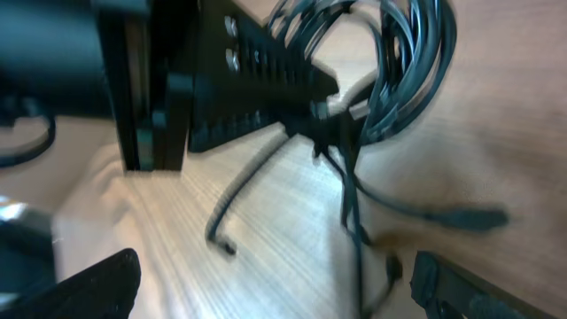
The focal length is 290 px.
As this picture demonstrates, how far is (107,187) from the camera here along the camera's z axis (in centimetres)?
53.5

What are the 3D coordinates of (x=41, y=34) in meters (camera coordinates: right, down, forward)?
(-0.075, -0.039, 0.089)

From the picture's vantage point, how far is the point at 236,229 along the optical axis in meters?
0.276

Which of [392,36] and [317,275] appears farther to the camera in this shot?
[317,275]

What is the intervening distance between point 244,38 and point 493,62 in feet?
0.574

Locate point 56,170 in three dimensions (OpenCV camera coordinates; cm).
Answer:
(-50.8, 2.6, 64.4)

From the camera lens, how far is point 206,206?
12.60 inches

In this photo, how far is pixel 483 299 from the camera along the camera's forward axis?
0.214 ft

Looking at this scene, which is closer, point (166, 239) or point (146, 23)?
point (146, 23)

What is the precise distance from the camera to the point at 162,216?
0.368 m

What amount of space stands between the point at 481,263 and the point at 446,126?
90 mm

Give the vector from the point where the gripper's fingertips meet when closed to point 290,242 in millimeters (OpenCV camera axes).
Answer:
(8, 32, 136)

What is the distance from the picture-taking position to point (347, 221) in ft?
0.684

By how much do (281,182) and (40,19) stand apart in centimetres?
20.4

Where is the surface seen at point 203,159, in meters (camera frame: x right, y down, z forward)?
(-0.099, 0.001, 0.367)

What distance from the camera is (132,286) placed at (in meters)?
0.090

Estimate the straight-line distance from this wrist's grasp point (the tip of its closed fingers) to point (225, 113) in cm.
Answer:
6.1

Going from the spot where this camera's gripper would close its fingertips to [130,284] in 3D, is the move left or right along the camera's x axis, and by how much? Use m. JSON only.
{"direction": "left", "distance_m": 0.046}

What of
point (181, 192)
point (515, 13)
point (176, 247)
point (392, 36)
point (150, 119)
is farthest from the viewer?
point (181, 192)

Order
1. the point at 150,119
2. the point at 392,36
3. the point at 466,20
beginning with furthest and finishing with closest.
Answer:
the point at 466,20 → the point at 392,36 → the point at 150,119

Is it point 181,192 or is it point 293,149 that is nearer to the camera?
point 293,149

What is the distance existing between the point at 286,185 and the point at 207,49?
0.560 ft

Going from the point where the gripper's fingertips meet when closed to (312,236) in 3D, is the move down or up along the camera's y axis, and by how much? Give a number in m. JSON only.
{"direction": "down", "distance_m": 0.025}

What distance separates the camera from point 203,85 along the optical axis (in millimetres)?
99

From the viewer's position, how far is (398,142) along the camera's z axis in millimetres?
212

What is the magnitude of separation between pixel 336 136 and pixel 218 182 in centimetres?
21.1
